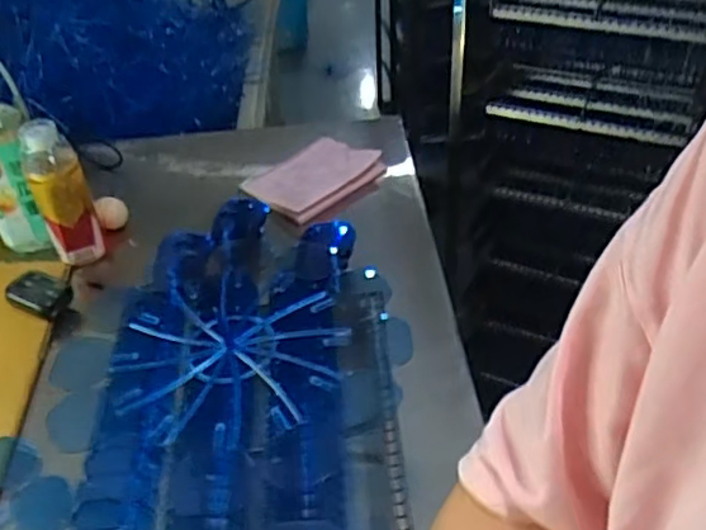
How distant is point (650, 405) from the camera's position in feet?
0.97

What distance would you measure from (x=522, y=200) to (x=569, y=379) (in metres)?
0.95

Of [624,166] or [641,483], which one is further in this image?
[624,166]

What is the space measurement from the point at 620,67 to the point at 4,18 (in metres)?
1.04

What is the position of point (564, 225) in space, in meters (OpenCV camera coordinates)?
(0.359, -0.068, 1.249)

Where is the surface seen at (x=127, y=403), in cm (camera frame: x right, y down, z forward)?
(-19.3, 11.9, 62.6)

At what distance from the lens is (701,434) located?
284 mm

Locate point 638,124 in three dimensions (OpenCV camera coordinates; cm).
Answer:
(43.4, -21.3, 112.1)

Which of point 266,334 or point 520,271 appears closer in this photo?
point 266,334

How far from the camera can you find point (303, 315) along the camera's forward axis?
2.287 ft

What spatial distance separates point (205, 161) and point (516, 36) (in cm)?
58.2

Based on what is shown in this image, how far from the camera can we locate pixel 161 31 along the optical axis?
4.846ft

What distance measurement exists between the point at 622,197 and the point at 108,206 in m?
0.78

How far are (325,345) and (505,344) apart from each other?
868mm

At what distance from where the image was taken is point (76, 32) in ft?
4.24

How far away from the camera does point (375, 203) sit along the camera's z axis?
1.06 meters

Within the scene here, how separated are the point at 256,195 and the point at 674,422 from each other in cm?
79.0

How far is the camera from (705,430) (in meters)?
0.28

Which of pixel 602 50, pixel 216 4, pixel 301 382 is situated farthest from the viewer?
pixel 216 4

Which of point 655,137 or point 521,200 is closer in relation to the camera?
point 655,137

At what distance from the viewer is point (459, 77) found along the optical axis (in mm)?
1230

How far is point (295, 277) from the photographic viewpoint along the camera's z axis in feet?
2.42

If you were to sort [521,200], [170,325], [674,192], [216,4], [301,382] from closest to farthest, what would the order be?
[674,192] < [301,382] < [170,325] < [521,200] < [216,4]
